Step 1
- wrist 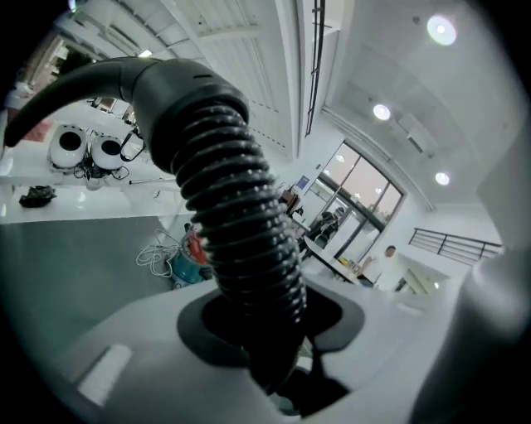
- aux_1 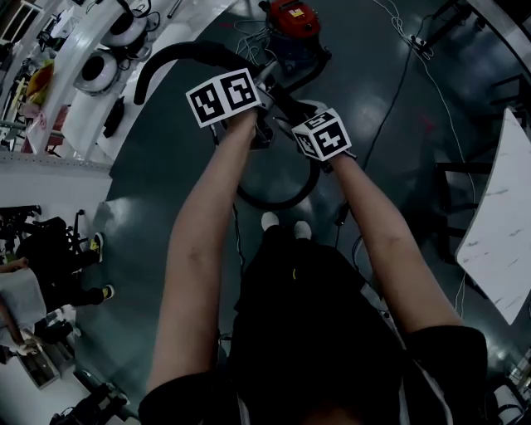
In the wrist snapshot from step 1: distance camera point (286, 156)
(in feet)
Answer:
14.7 ft
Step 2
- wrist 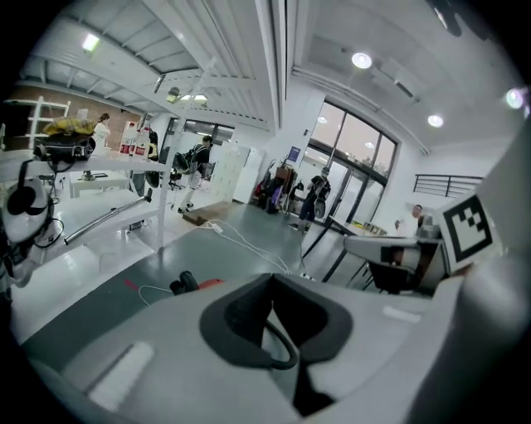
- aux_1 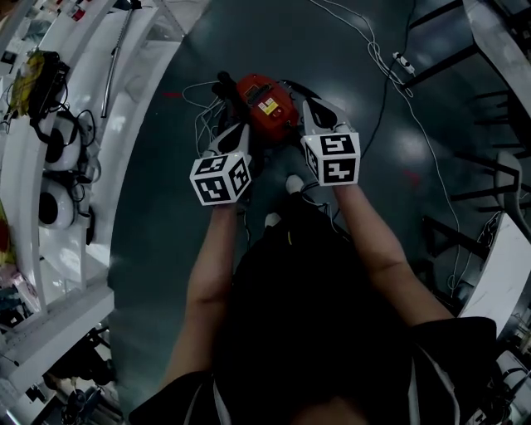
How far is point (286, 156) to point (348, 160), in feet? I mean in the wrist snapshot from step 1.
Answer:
8.3 ft
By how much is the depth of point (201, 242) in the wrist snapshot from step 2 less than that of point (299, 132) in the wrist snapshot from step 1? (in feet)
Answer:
5.1 ft
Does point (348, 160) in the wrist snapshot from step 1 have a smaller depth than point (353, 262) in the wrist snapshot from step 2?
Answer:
no
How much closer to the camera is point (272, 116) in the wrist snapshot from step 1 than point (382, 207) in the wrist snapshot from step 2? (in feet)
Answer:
3.0 ft
